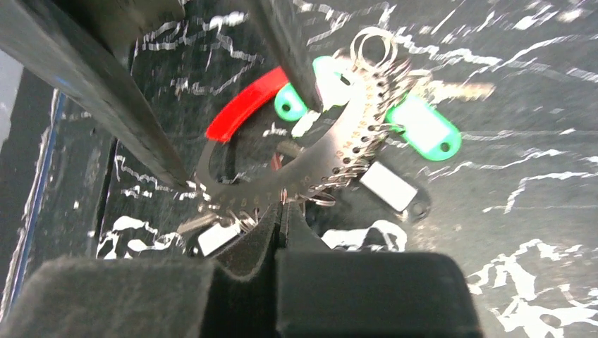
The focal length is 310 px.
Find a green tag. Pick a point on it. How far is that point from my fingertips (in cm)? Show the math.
Where the fingertips would meet: pixel (283, 208), depth ≈ 14.9 cm
Green tag: pixel (432, 135), depth ≈ 17.1 cm
Forward = object depth − fingertip depth = 17.1 − 14.9 = 2.2 cm
Right of the fingertips ≈ 8.3 cm
Down from the fingertips ≈ -3.8 cm
Distance = √(forward² + right² + down²) = √(2.2² + 8.3² + (-3.8)²) = 9.4 cm
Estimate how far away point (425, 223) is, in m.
0.170
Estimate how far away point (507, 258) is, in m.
0.156
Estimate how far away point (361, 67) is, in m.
0.190
